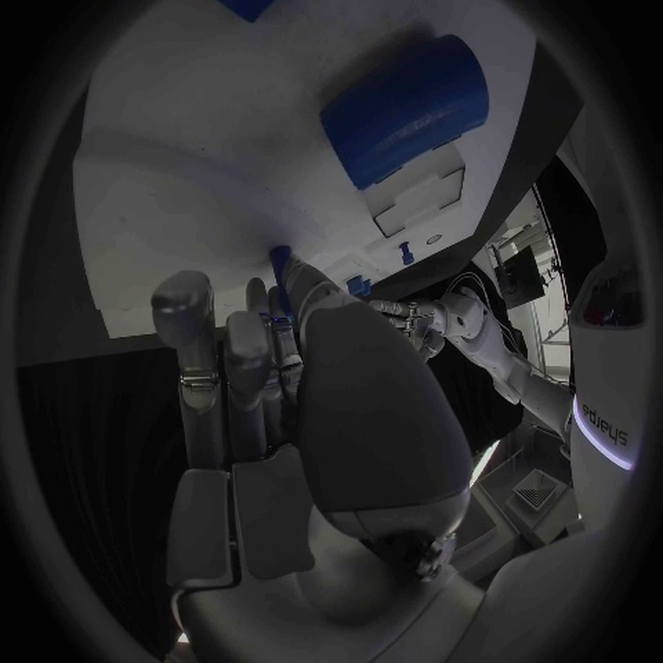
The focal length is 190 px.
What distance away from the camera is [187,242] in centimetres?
8.0

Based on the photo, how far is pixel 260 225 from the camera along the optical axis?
9.9cm

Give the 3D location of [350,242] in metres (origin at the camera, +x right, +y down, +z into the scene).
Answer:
(0.021, -0.064, 0.162)

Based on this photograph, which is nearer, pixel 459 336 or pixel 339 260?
pixel 339 260

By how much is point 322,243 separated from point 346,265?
0.067 metres

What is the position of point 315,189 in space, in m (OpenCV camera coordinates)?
(-0.006, -0.062, 0.091)

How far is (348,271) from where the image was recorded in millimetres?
229

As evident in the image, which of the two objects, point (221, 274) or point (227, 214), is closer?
point (227, 214)

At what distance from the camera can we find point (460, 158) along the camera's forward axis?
8.1 cm

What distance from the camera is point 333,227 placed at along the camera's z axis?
0.130 m

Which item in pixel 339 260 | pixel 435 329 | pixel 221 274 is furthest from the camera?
pixel 435 329

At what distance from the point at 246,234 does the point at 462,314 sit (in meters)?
0.415

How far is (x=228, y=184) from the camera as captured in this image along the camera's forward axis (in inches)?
2.58

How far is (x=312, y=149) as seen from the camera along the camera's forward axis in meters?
0.068

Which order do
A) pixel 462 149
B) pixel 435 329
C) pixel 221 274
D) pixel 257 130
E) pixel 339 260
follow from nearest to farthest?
pixel 257 130 → pixel 462 149 → pixel 221 274 → pixel 339 260 → pixel 435 329

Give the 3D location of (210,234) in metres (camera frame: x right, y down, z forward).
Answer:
(-0.063, -0.042, 0.085)

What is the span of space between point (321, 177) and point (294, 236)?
1.80 inches

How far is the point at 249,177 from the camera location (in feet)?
0.223

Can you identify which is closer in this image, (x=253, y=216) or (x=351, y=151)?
(x=351, y=151)

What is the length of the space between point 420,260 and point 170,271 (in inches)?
13.41

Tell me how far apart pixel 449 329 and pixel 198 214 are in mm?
454

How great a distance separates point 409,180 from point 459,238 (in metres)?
0.220

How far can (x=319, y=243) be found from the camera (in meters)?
0.146
